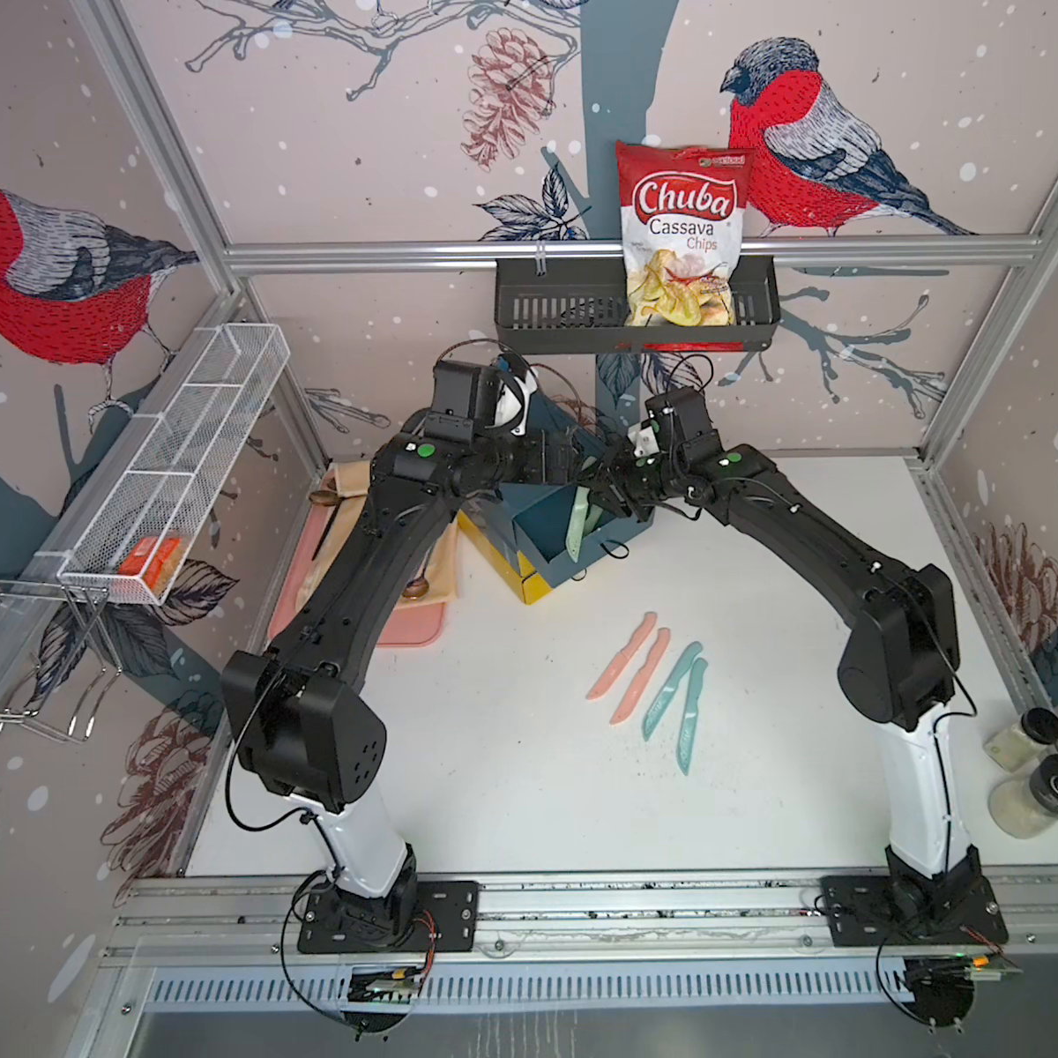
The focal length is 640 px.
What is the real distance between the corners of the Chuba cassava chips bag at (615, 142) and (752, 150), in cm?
18.1
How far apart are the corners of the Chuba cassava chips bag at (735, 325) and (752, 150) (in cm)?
22.4
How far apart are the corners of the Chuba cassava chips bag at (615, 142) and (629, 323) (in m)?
0.227
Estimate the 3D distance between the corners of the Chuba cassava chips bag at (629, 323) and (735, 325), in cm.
14.8
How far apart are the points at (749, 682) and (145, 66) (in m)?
1.107
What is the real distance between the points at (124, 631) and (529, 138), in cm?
81.3
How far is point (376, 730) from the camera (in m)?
0.506
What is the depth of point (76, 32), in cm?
71.2
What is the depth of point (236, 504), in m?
1.010
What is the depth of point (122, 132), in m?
0.780
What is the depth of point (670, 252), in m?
0.845
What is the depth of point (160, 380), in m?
0.829
